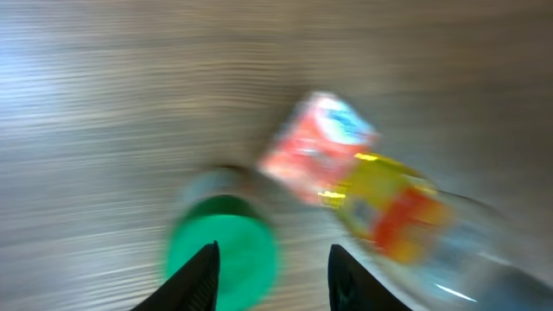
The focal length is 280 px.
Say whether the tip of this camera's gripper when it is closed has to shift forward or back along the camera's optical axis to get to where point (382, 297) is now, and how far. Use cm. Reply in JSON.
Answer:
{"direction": "back", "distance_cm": 3.5}

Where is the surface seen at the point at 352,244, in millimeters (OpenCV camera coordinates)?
(75, 85, 265)

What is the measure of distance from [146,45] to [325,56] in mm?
129

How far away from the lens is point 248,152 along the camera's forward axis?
223 mm

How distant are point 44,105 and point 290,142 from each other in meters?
0.172

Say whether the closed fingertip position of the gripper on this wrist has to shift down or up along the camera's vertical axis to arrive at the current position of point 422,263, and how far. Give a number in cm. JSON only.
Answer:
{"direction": "down", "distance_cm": 1.8}

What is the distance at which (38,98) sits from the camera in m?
0.189

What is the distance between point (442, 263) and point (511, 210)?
22.6 cm

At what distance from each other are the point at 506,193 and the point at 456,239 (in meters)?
0.205

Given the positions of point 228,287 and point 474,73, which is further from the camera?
point 474,73

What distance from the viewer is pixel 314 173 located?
207 mm

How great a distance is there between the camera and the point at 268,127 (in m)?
0.221

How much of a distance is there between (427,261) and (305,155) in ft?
0.325

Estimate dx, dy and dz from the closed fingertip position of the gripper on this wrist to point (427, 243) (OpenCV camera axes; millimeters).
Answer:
(77, 9, 44)

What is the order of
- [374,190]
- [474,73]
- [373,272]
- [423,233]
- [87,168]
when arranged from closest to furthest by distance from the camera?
[423,233] < [374,190] < [87,168] < [474,73] < [373,272]

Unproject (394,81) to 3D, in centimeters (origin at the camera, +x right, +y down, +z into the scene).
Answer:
(9.9, -6.0, 22.9)

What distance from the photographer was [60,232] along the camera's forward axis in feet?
0.703

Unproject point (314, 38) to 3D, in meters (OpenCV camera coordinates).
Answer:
(0.031, -0.087, 0.209)

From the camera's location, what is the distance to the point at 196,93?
20.5cm

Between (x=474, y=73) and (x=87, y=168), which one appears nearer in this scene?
(x=87, y=168)

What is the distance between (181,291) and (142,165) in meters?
0.171

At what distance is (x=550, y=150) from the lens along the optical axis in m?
0.274

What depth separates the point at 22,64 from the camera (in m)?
0.182

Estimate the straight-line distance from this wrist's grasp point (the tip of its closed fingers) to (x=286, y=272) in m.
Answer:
0.182

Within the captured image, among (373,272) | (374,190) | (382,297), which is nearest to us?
(382,297)

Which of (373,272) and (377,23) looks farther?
(373,272)

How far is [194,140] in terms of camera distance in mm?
214
